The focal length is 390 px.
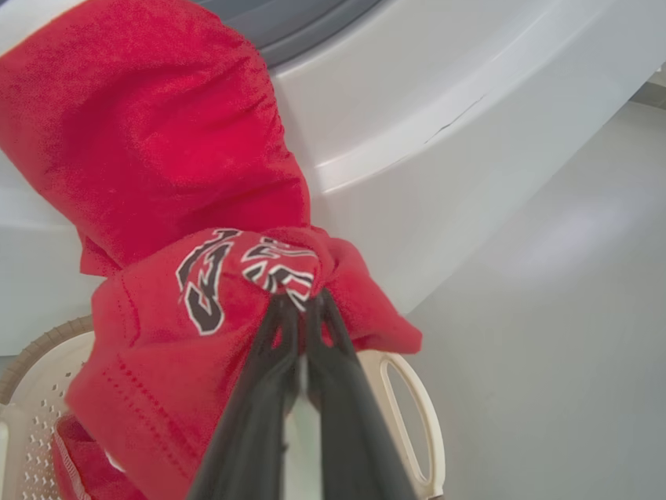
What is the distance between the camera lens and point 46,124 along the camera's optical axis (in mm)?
113

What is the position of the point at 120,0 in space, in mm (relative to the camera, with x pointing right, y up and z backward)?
(-63, 74, -104)

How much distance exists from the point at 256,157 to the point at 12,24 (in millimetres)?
85

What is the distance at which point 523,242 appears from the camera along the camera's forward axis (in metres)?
0.695

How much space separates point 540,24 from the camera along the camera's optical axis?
17.2cm

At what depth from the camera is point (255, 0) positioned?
0.153 metres

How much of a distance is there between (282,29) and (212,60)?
4.7cm

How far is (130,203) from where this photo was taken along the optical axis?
0.453 ft

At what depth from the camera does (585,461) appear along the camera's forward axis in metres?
0.483

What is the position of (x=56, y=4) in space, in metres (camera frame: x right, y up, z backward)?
(-0.081, 0.073, -0.101)

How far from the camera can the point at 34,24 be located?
0.101 meters

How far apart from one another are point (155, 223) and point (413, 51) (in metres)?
0.139

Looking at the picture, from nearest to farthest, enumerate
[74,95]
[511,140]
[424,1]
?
[74,95] → [424,1] → [511,140]

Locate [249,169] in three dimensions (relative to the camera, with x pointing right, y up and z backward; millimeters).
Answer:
(-32, 31, -144)

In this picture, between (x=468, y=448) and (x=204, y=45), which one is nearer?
(x=204, y=45)

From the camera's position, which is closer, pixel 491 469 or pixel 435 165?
pixel 435 165

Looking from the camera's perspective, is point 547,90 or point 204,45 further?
point 547,90

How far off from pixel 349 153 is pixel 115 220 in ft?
0.421

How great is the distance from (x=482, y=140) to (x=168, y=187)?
168 millimetres

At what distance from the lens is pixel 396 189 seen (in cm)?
23.8

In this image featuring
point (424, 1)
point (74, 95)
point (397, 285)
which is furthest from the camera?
point (397, 285)

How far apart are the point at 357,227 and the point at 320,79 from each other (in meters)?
0.108

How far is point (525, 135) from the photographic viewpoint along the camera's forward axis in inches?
8.70
